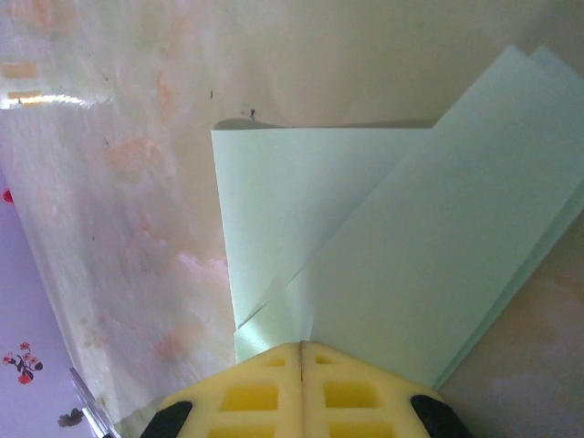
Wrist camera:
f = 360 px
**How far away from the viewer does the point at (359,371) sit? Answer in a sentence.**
The distance between the lens and the point at (359,371) is 2.9 inches.

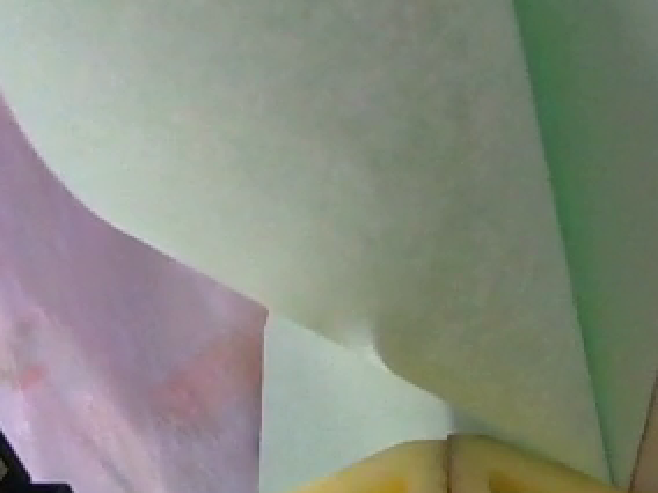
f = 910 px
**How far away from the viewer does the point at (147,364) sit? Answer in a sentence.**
The distance between the lens and the point at (147,364) is 8.0 inches.

